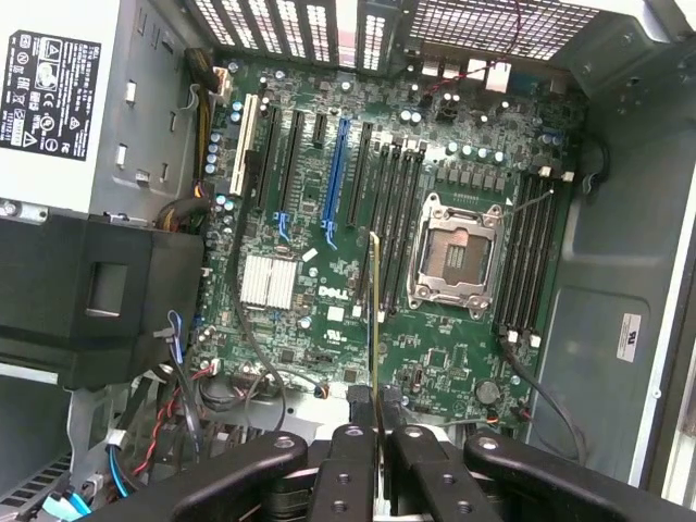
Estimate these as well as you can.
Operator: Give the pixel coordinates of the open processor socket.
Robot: (452,256)
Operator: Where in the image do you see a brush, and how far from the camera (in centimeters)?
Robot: I don't see the brush anywhere in the frame.
